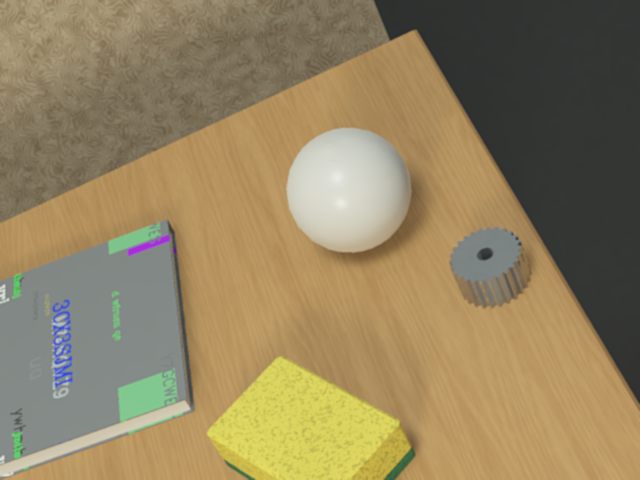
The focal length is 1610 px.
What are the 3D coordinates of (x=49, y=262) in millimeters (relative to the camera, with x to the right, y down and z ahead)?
(-162, 13, 961)

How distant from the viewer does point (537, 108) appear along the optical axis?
78.09 inches

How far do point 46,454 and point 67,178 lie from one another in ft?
2.030

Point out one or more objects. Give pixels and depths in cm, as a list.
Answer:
- ball (349,190): 83.0 cm
- gear (490,267): 80.7 cm

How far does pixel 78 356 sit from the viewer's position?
2.883 feet

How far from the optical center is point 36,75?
1361 millimetres

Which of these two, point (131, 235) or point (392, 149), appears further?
point (131, 235)

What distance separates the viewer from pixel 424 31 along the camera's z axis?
2167 millimetres

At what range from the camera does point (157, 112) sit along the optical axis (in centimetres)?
141.7

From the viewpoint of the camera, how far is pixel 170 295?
34.94 inches

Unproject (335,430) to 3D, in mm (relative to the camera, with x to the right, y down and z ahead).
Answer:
(7, 90, 757)

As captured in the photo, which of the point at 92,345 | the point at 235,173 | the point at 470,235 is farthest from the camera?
the point at 235,173

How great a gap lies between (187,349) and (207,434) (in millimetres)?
92

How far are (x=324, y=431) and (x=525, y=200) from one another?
45.47 inches

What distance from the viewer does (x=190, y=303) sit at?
89.5 centimetres

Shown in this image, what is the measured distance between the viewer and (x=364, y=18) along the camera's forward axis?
1.413 metres

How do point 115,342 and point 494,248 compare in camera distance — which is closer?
point 494,248

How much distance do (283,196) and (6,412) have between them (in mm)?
199
